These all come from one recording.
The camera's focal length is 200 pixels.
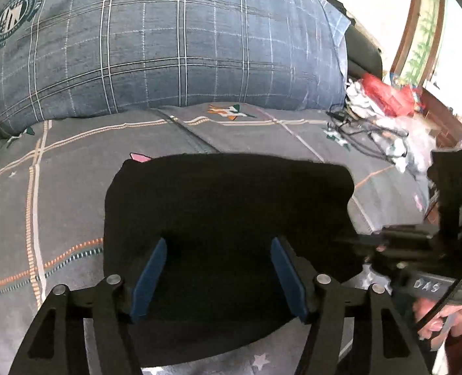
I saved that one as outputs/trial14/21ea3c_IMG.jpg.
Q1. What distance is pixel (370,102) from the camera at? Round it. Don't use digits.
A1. fifty-nine centimetres

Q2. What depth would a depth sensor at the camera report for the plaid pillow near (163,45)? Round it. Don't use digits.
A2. thirty-one centimetres

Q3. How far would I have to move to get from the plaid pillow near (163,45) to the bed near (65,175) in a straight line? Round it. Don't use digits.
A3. thirty-one centimetres

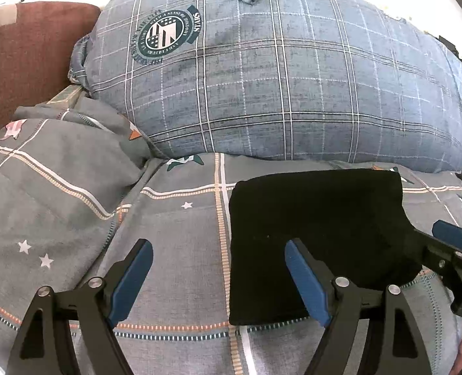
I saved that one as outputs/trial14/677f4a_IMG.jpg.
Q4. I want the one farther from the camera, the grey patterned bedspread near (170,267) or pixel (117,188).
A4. pixel (117,188)

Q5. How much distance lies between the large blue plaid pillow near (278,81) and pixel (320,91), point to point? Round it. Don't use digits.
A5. nine centimetres

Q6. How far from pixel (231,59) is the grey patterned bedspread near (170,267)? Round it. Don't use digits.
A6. thirty-six centimetres

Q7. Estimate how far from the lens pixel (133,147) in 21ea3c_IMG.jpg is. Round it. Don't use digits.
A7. twenty-four centimetres

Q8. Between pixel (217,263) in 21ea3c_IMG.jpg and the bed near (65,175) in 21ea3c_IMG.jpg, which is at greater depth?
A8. the bed near (65,175) in 21ea3c_IMG.jpg

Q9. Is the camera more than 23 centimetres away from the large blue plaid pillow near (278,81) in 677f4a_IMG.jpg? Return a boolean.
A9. true

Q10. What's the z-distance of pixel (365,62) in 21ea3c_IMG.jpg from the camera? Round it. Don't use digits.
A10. sixty-eight centimetres

